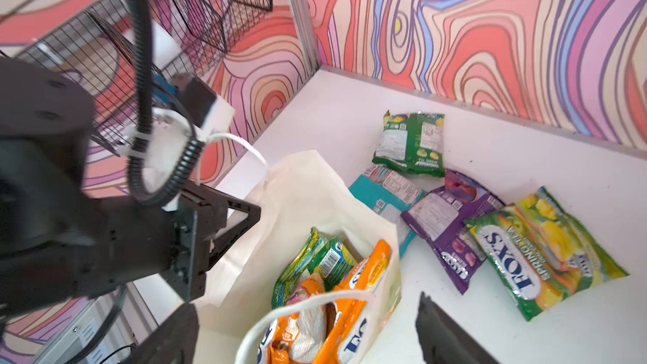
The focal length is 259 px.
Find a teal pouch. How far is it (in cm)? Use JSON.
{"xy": [380, 191], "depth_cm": 47.7}
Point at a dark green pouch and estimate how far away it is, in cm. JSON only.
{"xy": [412, 143], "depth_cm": 52.6}
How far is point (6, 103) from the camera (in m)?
0.102
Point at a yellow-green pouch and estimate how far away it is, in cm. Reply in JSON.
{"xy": [540, 255], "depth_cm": 36.3}
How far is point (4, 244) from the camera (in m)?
0.115
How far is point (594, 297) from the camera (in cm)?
35.3
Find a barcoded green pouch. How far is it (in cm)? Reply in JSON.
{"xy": [328, 259], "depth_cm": 35.1}
